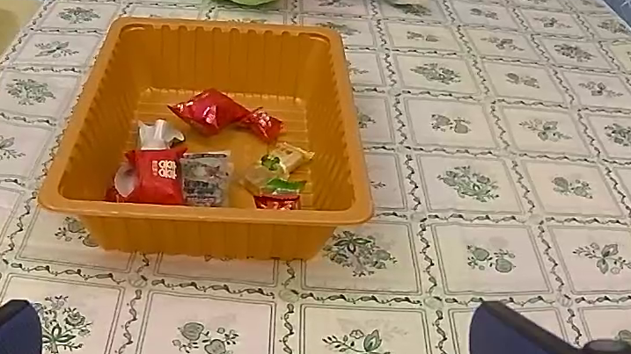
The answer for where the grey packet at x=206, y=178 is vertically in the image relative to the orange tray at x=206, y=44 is down.
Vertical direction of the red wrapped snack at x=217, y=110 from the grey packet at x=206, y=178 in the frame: up
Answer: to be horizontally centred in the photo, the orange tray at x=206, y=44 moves right.
